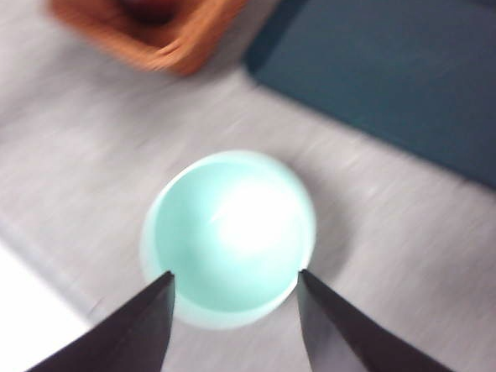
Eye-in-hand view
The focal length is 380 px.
> The teal bowl at x=230, y=226 sideways from the fingers: how far in millimetres? Positive means right.
-4
> What would it take, sideways and vertically, for the arm to point at the red apple at x=154, y=7 in millimetres? Count right and up as positive.
(-81, 106)
> Project the fingertip-to-teal bowl at x=230, y=226 vector onto the approach axis: how long is it in millimetres?
185
